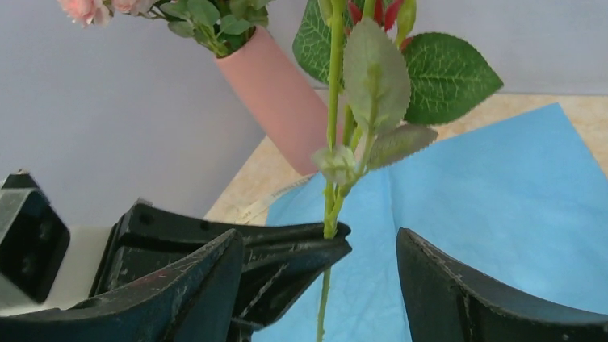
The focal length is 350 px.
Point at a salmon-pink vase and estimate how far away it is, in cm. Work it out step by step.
Pixel: (282, 101)
Edge pixels: (257, 121), (308, 83)
Size in pixels = √((308 − 257)² + (121 − 83)²) = 64 px
True size ≈ 10.6 cm
Distance = focal length × true size / size in pixels = 350 × 10.6 / 64 = 58.0 cm
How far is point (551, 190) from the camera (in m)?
0.44
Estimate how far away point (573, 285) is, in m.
0.37
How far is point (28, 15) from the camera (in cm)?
55.1
